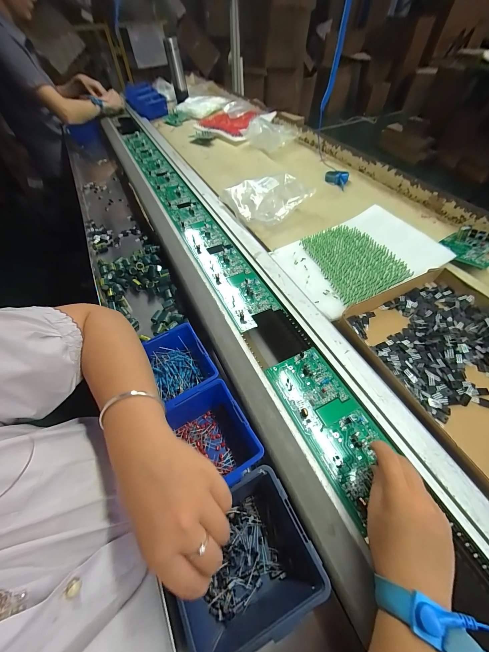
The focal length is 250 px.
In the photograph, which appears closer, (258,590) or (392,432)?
(258,590)

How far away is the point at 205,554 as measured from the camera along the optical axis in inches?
6.82

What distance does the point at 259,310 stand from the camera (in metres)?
0.46

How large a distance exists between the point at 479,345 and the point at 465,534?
25.6cm

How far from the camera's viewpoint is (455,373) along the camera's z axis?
0.36m

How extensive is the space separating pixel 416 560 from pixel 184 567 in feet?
0.61

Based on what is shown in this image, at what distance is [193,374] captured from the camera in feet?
1.31

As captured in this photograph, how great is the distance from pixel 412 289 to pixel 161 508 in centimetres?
50.5

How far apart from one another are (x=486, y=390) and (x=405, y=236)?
1.110ft

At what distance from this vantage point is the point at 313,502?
0.27 meters

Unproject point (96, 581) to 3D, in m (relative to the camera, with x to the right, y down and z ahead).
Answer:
(-0.112, 0.193, 0.187)

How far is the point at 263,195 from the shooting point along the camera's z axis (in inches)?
23.39

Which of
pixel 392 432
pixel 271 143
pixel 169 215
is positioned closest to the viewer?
pixel 392 432

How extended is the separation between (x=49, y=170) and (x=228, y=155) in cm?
100.5

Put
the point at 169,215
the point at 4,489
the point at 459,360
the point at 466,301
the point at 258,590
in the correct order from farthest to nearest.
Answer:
the point at 169,215
the point at 466,301
the point at 459,360
the point at 258,590
the point at 4,489

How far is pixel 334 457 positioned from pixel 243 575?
164 mm

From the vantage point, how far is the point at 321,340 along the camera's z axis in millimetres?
401

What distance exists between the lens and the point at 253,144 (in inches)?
37.12

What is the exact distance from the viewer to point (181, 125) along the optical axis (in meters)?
1.17

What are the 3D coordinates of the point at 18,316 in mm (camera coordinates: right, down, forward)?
(-219, -10, 240)

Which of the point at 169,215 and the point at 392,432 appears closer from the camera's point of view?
the point at 392,432

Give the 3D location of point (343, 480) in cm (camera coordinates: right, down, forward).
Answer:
(11.8, 18.4, 29.4)
